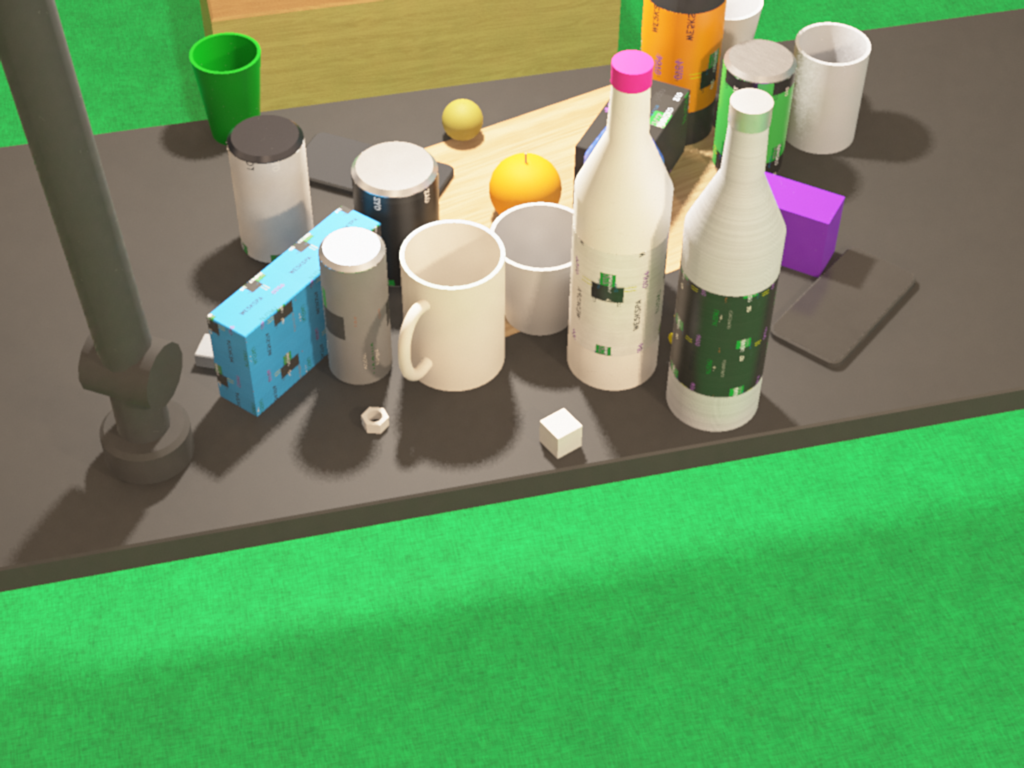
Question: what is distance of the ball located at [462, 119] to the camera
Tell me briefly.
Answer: Estimated at 1.59m.

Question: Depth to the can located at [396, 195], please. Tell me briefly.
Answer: Around 1.39m.

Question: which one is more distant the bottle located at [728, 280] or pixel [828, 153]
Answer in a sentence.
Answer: Pixel [828, 153], it's more distant.

